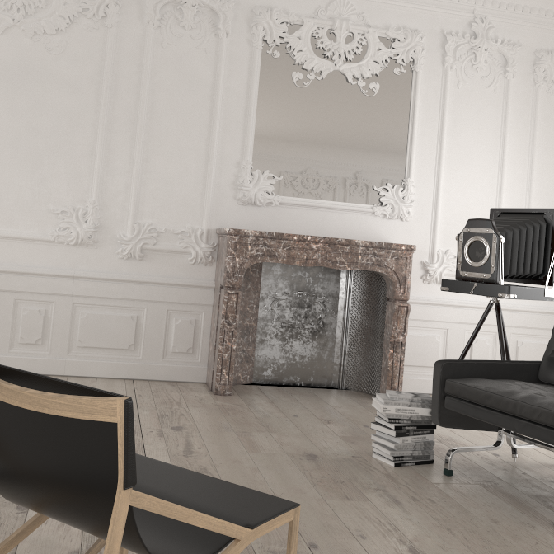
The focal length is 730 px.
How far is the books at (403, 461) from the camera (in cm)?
406.6
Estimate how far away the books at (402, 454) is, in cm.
407.4
